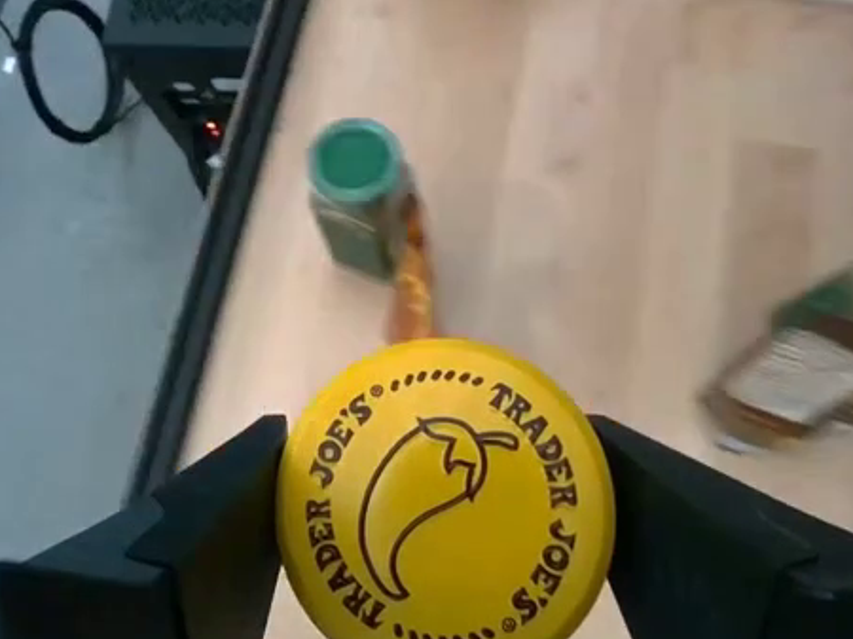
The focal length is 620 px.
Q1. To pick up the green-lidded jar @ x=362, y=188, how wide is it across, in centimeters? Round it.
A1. It measures about 5cm.

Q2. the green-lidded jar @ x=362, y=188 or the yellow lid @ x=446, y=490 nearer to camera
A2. Should be the yellow lid.

